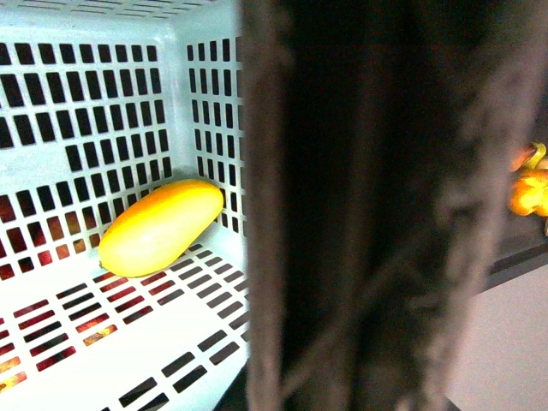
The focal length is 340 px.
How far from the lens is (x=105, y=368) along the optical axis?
0.224m

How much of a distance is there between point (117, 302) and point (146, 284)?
2.6 centimetres

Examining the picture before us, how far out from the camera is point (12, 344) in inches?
9.38

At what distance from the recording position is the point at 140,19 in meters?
0.259

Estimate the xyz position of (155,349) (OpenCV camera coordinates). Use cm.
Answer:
(-8.2, 9.7, 23.6)

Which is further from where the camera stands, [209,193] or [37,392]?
[209,193]

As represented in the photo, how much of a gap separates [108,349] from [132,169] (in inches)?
5.83

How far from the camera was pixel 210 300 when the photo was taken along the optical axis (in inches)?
10.72

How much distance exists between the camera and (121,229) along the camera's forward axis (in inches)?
10.84

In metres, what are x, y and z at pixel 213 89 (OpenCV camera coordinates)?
(-0.048, -0.097, 0.273)

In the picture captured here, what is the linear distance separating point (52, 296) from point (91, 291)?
0.030 metres

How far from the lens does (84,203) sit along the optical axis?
287 millimetres

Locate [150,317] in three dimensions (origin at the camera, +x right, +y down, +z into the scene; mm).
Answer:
(-94, 81, 258)

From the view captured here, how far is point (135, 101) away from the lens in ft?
0.939

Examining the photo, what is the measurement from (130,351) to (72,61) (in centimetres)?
21.0

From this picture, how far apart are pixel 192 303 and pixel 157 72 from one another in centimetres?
19.2

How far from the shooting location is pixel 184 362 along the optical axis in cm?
22.9

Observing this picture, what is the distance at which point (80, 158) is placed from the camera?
0.266 m
